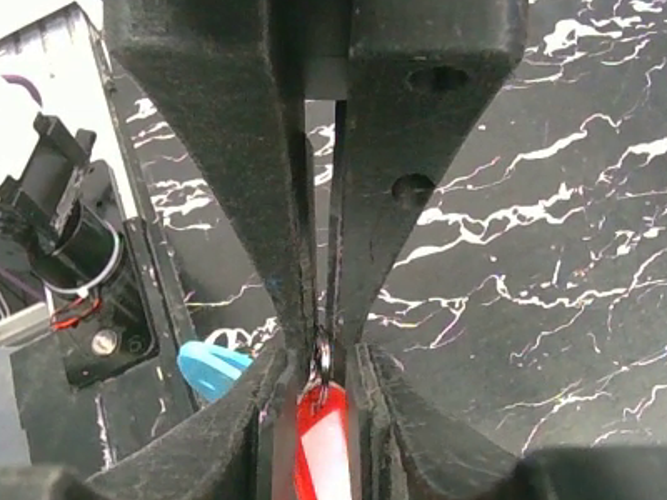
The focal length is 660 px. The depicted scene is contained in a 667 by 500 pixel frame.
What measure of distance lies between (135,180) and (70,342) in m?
0.147

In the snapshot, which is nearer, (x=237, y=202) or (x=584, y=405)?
(x=237, y=202)

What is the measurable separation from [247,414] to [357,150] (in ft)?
0.149

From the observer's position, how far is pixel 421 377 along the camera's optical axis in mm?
409

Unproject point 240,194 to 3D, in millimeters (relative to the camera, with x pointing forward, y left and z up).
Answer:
(121, 17, 10)

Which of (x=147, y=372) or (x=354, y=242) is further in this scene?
(x=147, y=372)

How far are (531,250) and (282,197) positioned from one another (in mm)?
343

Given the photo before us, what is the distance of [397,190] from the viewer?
11.9 centimetres

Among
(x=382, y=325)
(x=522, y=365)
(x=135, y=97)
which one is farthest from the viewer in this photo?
(x=135, y=97)

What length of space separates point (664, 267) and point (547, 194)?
0.294ft

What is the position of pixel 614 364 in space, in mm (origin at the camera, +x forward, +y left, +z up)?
(385, -167, -68)

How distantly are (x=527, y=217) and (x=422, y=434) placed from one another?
1.249ft

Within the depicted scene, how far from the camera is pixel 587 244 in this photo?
42.7 cm

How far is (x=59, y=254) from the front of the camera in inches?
17.41

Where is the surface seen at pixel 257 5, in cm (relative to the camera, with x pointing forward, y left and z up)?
(8.3, 1.0, 3.1)

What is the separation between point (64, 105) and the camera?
2.046 feet

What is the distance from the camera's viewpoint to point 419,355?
417 millimetres

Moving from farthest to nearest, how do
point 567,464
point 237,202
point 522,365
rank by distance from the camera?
point 522,365 → point 237,202 → point 567,464

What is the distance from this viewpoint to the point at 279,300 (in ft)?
0.476

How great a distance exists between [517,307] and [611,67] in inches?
8.25

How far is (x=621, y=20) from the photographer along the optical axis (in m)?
0.512

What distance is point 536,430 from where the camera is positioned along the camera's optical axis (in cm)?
37.7
